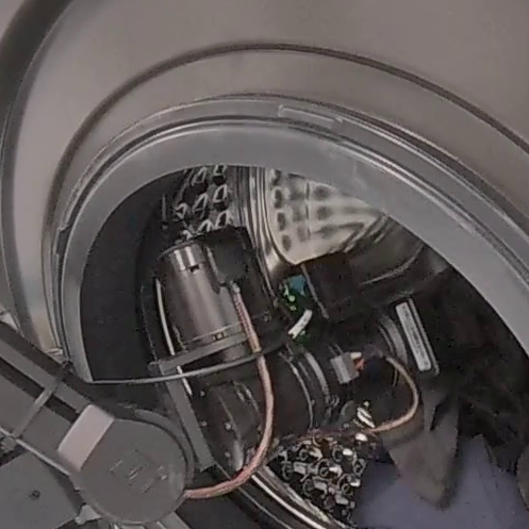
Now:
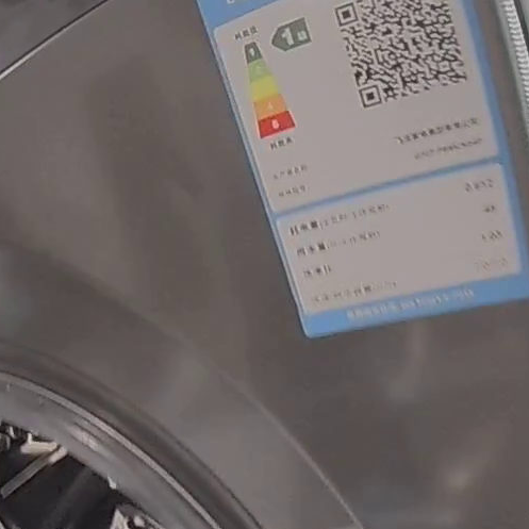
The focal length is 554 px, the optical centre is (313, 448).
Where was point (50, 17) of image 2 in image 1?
out of view
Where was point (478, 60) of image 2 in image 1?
moved
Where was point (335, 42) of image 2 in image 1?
moved
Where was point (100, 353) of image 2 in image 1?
[464, 29]
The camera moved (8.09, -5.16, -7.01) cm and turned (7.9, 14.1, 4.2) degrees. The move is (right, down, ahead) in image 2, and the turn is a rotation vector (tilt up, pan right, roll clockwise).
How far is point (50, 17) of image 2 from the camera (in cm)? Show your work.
Same point in image 1: out of view, so can't triangulate
Depth by eye: about 12.9 cm
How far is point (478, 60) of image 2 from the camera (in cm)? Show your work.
Same point in image 1: it moved, so can't triangulate
Depth by eye: about 11.0 cm
